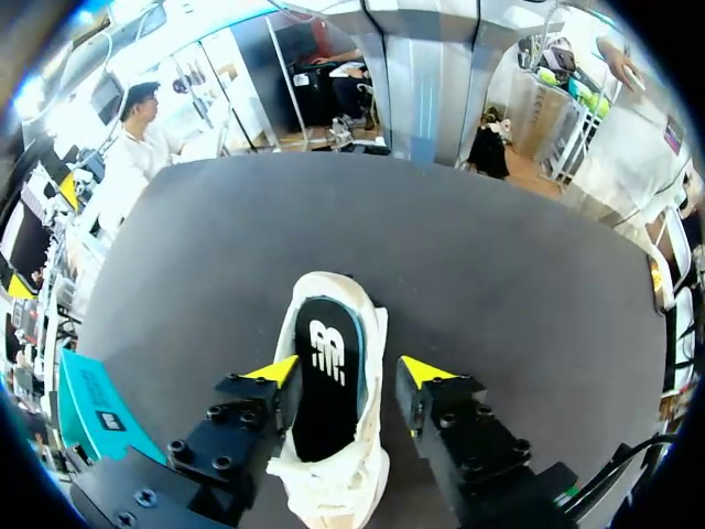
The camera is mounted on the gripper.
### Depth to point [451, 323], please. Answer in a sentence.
The depth is 25.1 cm.

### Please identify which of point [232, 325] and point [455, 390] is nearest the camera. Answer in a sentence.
Point [455, 390] is closer to the camera.

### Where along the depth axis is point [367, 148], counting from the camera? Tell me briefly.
Maybe 107.5 cm.

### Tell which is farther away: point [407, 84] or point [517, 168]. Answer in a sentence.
My answer is point [517, 168].

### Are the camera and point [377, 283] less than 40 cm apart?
yes

